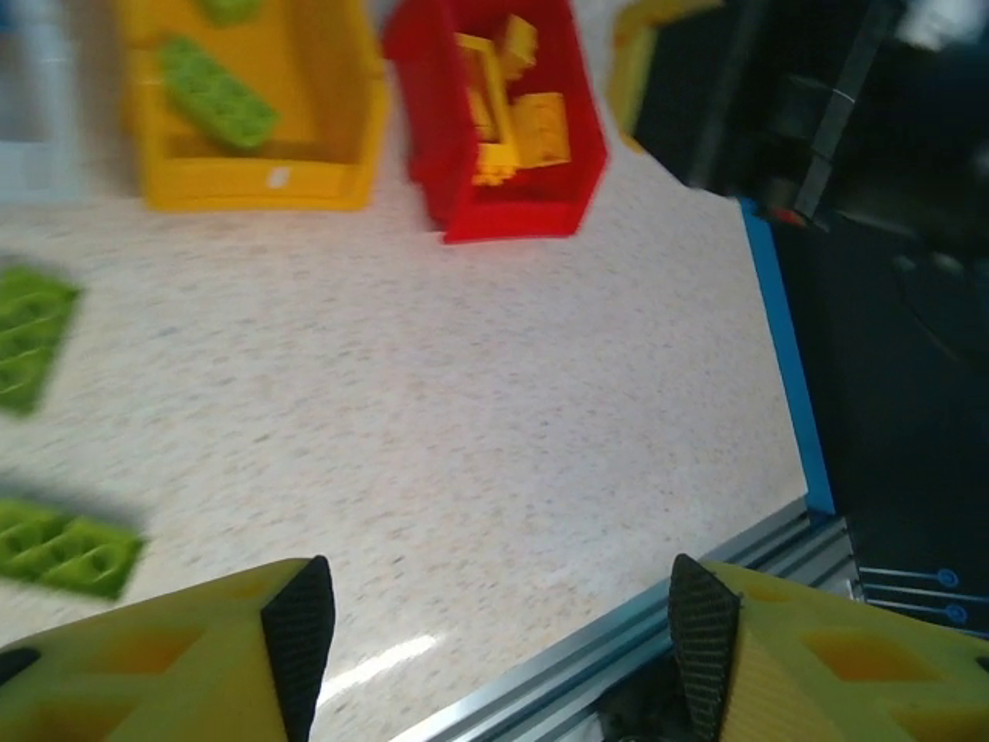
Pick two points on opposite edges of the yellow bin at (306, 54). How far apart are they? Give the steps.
True size ≈ 12.4 cm
Edge pixels: (125, 105), (387, 105)
Size in the image = 387 - 125 = 262 px
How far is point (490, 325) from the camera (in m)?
0.437
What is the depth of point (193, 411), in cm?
31.6
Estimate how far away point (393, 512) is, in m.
0.372
